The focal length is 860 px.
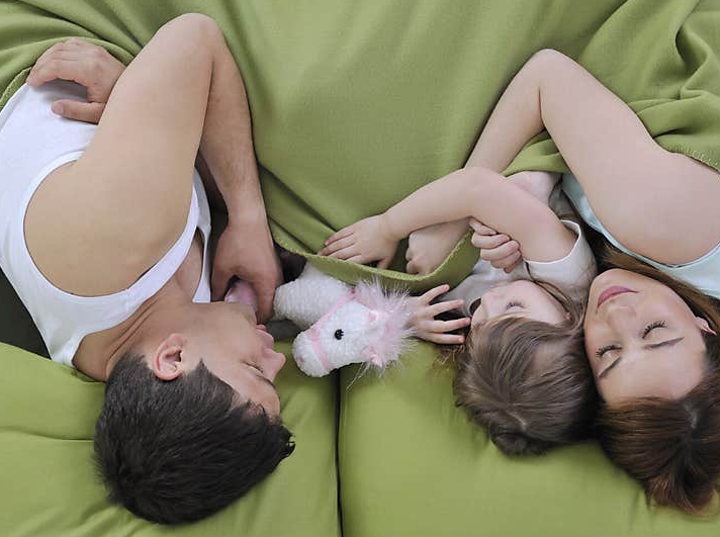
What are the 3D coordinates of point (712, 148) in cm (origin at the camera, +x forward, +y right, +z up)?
(127, 51, 17)

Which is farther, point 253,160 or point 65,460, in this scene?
point 253,160

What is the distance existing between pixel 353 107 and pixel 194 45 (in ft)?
0.87

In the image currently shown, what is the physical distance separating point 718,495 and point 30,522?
959 millimetres

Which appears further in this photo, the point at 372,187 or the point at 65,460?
the point at 372,187

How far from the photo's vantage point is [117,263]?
44.8 inches

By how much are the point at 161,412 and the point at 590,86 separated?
2.65ft

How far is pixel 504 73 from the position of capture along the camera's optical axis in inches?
54.9

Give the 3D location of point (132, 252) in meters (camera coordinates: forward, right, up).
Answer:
(1.14, -0.30, 0.02)

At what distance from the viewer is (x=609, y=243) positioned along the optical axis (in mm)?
1365

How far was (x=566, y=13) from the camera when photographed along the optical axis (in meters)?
1.39

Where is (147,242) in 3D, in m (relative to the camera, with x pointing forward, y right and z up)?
(1.15, -0.29, 0.04)

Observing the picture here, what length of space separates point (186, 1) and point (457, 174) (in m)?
0.52

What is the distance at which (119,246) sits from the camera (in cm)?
113

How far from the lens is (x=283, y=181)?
4.72 ft

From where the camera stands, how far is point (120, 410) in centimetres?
111

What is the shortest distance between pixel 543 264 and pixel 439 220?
6.8 inches

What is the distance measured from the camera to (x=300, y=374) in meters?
1.39

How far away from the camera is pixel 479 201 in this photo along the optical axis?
4.33ft

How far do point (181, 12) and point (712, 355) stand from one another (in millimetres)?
968
